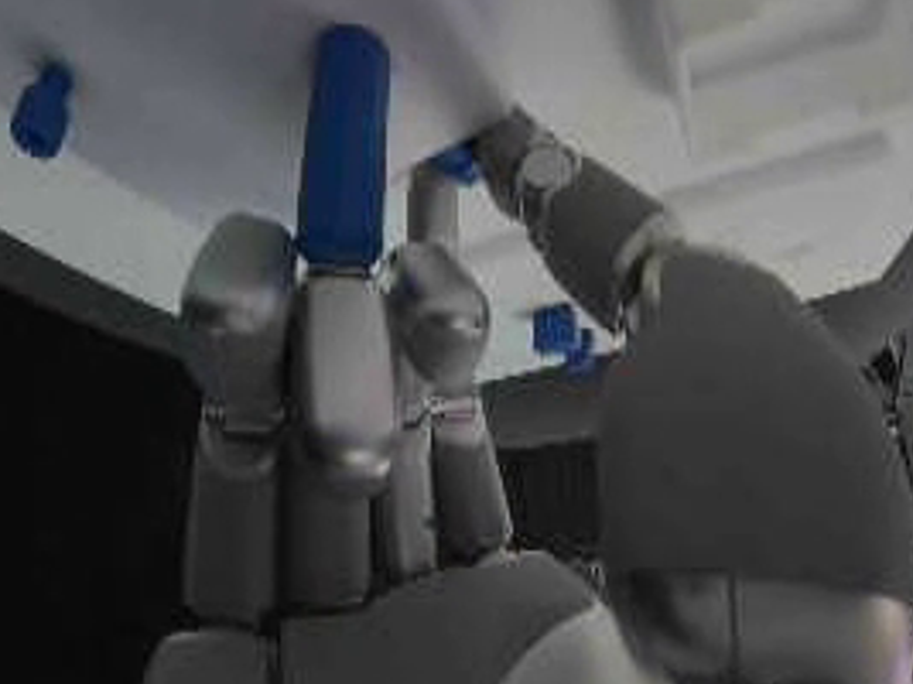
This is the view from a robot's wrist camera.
Compute the real length of the smooth blue cylindrical peg. Answer in a sentence. The span of the smooth blue cylindrical peg along its longest direction is 0.04 meters.
